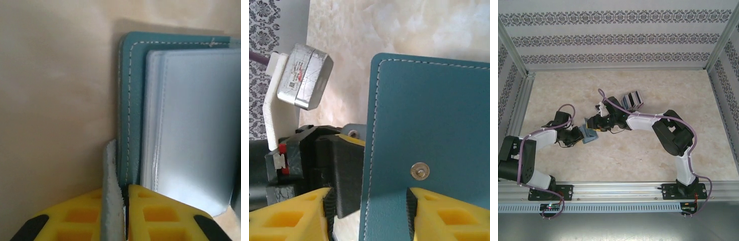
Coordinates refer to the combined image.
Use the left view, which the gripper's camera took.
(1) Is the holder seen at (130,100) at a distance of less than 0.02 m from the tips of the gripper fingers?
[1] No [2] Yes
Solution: 1
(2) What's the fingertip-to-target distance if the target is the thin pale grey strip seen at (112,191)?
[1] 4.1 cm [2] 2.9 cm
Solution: 2
